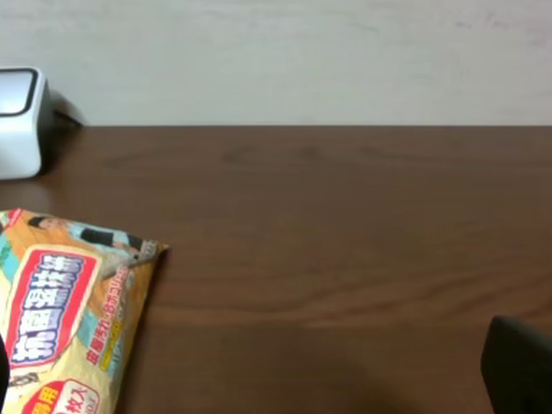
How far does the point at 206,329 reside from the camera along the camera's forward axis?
1.011 ft

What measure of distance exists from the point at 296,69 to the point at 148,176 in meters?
0.23

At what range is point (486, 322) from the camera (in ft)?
1.07

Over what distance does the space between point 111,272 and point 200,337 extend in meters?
0.07

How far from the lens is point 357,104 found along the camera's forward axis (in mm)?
605

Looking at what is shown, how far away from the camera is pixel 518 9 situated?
0.56 meters

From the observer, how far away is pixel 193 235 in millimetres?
396

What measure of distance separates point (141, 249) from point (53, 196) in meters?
0.17

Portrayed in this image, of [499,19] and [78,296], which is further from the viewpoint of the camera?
[499,19]

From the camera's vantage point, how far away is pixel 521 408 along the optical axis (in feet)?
0.29

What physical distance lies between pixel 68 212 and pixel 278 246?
0.20 metres

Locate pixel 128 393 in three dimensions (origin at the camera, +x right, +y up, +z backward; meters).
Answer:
(-0.085, -0.108, -0.265)

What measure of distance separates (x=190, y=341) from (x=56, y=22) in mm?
424

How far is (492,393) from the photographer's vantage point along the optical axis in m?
0.10

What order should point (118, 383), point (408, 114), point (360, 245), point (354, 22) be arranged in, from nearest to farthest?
point (118, 383), point (360, 245), point (354, 22), point (408, 114)

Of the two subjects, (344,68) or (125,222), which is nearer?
(125,222)

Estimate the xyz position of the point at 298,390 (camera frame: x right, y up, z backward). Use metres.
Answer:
(0.012, -0.106, -0.274)

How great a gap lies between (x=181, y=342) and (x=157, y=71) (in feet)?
1.23

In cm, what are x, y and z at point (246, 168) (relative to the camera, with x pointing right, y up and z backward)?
(-3.3, 4.1, -50.1)

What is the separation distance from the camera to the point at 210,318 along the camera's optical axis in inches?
12.48

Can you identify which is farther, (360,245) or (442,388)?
(360,245)

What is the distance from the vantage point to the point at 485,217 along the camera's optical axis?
43.9 cm

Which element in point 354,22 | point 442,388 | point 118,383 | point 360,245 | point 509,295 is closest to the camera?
point 118,383
